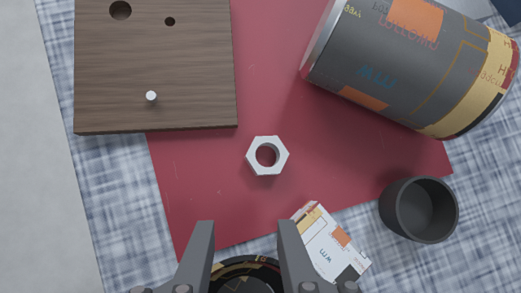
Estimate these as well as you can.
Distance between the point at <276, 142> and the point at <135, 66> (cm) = 10.8 cm
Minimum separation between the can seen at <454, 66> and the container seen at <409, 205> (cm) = 2.4 cm
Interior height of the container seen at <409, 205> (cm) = 2.1 cm
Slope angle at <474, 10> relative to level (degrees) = 0 degrees
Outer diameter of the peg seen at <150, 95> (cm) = 0.6 cm
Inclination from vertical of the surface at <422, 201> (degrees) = 90 degrees
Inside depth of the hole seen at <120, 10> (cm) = 0.8 cm
